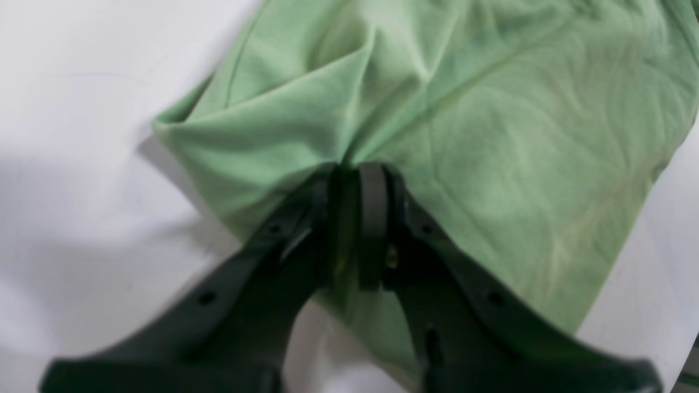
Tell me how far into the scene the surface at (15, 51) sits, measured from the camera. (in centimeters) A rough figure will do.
It's 9 centimeters away.
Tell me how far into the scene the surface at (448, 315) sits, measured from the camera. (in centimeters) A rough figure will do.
It's 7 centimeters away.
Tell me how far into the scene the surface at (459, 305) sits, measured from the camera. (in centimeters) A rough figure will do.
It's 6 centimeters away.
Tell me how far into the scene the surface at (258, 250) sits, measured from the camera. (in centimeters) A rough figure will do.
It's 7 centimeters away.
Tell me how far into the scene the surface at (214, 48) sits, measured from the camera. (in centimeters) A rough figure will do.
It's 11 centimeters away.
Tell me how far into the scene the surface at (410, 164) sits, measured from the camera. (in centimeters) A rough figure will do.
It's 13 centimeters away.
